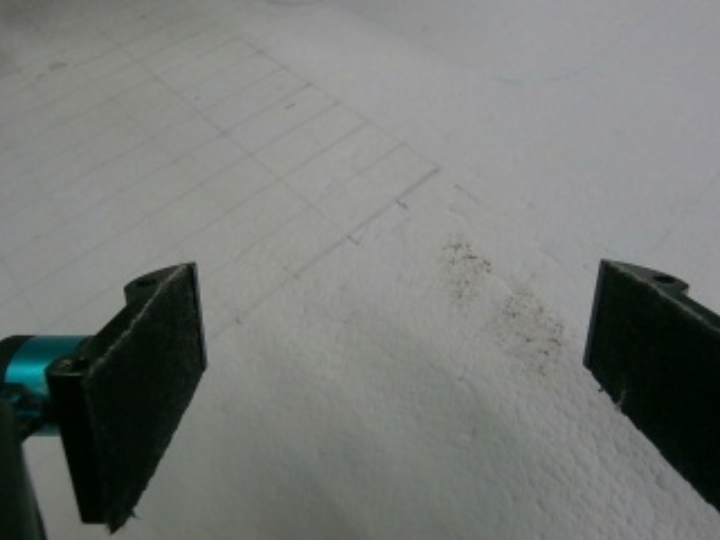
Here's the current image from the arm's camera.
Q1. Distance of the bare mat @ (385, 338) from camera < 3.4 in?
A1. no

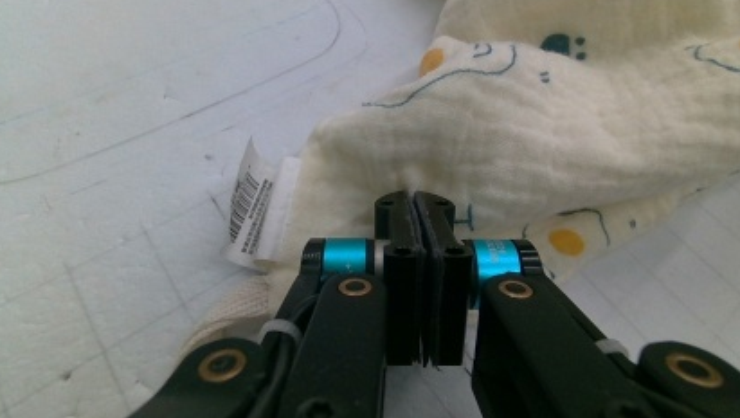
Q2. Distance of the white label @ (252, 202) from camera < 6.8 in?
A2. yes

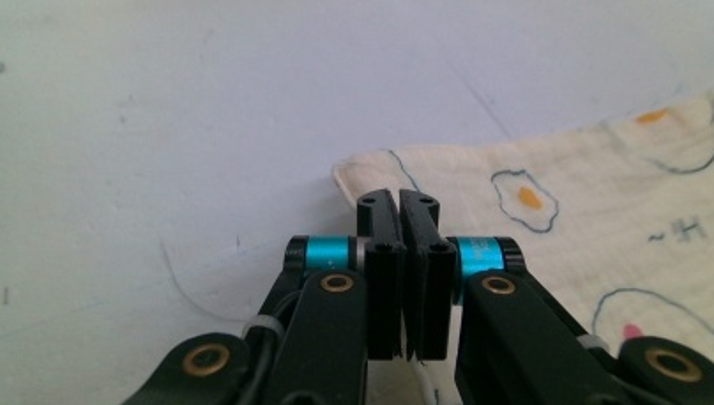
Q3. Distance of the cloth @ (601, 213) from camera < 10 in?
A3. yes

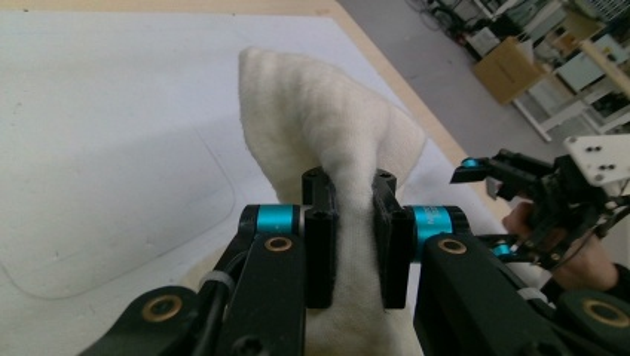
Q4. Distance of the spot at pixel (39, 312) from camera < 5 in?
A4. no

